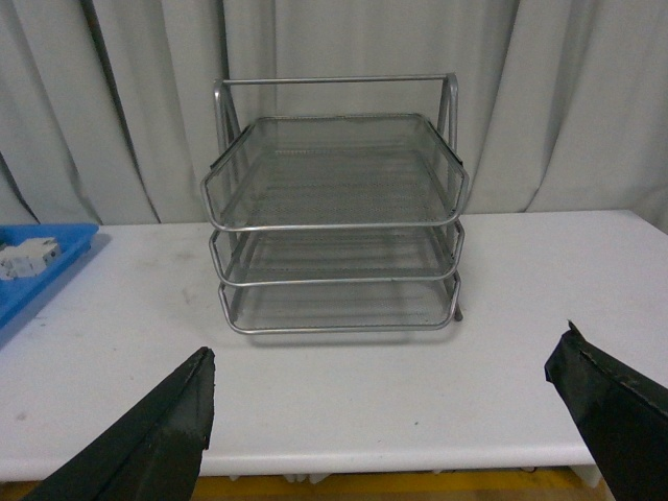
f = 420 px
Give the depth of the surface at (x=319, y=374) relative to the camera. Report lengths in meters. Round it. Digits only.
0.45
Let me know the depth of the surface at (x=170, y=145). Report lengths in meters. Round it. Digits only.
0.69
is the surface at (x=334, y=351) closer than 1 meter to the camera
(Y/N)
Y
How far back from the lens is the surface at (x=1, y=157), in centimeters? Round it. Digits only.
71
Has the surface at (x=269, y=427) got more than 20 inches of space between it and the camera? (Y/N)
N
